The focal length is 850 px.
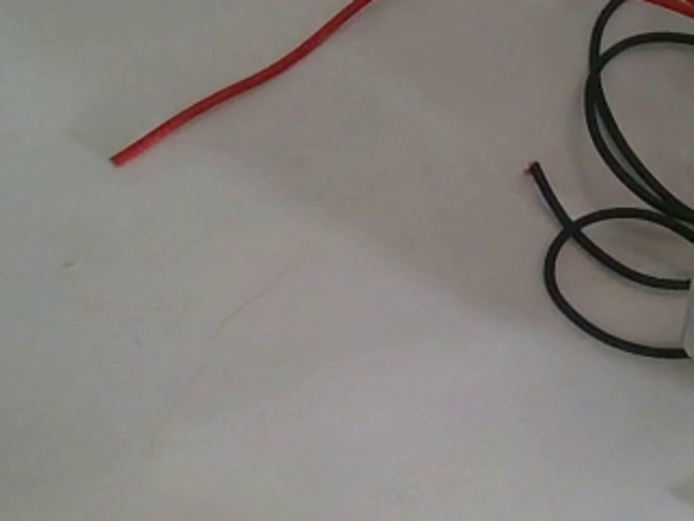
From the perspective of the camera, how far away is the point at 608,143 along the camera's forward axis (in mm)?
271

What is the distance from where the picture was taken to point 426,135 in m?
0.266

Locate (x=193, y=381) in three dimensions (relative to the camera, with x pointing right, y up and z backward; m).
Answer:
(-0.043, -0.034, -0.244)

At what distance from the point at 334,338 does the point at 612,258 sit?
0.291 feet

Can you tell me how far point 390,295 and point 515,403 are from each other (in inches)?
1.94

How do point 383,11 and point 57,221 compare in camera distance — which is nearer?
point 57,221

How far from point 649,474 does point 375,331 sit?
0.309 ft

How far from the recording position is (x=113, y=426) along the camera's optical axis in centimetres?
24.0

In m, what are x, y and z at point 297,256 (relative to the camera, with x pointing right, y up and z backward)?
(-0.014, 0.001, -0.254)

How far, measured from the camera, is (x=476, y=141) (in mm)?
267

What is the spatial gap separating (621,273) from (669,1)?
9.1 centimetres

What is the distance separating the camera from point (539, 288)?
257 mm

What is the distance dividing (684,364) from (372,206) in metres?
0.108

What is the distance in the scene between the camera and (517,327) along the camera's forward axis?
0.832 ft

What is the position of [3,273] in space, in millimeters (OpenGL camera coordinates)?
(-94, -4, -248)

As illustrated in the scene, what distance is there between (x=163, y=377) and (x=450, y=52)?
0.433 ft

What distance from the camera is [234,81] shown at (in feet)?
0.872

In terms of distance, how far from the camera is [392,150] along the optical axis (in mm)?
264

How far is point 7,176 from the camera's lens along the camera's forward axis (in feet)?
0.835

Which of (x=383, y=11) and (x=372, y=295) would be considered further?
(x=383, y=11)
